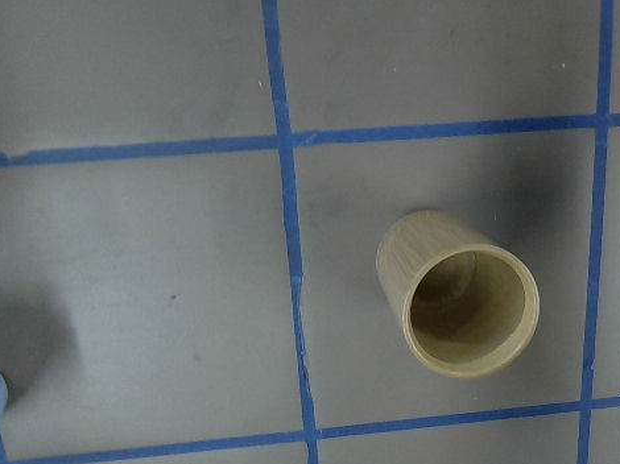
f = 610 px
**Is the breadth of the cylinder at (463, 299) smaller than 200 mm? (yes/no)**
Yes.

**What's the distance from my viewpoint to the cylinder at (463, 299), in mm? Just the number.**
466

